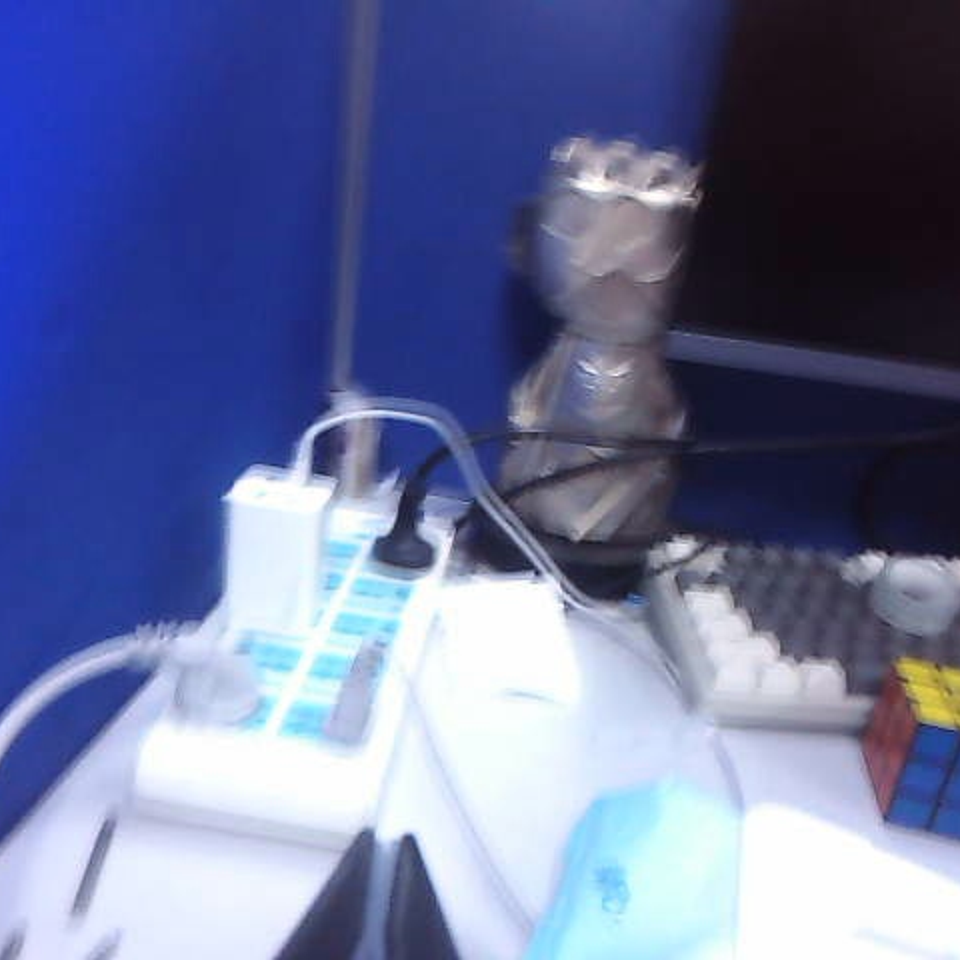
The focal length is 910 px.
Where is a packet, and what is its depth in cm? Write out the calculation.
Pixel: (649, 881)
Edges: (563, 870), (739, 870)
Size in the image = 739 − 563 = 176 px
Actual size ≈ 6.1 cm
Distance = focal length × actual size / size in the image = 910 × 6.1 / 176 = 31.5 cm
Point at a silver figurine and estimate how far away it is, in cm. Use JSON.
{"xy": [609, 361], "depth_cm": 57.2}
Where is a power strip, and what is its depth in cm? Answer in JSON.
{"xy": [309, 663], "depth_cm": 42.2}
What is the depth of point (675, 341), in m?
0.54
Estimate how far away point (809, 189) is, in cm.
50.4
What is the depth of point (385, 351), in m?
0.71
